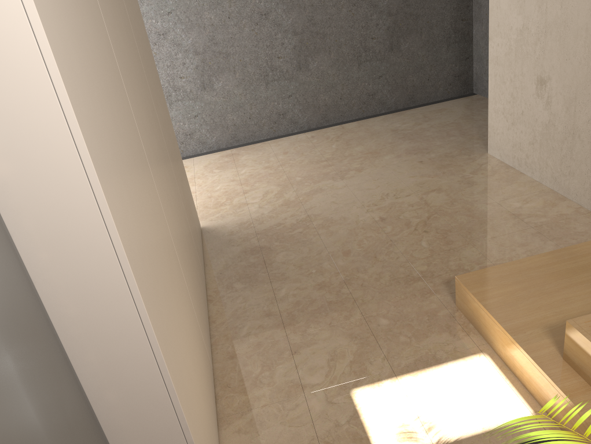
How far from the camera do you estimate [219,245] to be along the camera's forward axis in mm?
3536

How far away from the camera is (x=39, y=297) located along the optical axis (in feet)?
4.02

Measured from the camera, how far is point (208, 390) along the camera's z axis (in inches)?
82.2

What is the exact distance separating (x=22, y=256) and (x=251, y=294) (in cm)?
183

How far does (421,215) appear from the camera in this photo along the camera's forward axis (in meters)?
3.44

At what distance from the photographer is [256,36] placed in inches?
200

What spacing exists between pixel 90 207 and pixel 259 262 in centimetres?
211

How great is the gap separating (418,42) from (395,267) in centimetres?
336

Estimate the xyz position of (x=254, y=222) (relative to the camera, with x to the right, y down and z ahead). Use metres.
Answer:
(-0.30, 0.00, 3.77)

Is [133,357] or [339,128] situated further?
[339,128]

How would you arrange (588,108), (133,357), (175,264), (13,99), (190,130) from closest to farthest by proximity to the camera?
(13,99) → (133,357) → (175,264) → (588,108) → (190,130)

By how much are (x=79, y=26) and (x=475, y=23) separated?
502cm

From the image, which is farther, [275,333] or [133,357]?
[275,333]

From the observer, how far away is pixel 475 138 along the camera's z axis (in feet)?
14.8

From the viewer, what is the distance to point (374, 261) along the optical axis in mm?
3038

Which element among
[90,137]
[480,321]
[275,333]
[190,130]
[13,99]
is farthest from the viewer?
[190,130]

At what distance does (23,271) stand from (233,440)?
48.4 inches

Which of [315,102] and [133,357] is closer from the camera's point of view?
[133,357]

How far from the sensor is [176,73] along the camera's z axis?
507cm

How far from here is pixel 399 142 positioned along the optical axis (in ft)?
15.6

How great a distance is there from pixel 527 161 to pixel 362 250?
147 cm

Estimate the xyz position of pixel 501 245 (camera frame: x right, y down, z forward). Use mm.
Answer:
(1193, 136, 2972)

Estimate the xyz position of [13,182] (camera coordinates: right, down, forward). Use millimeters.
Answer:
(-608, -86, 1107)
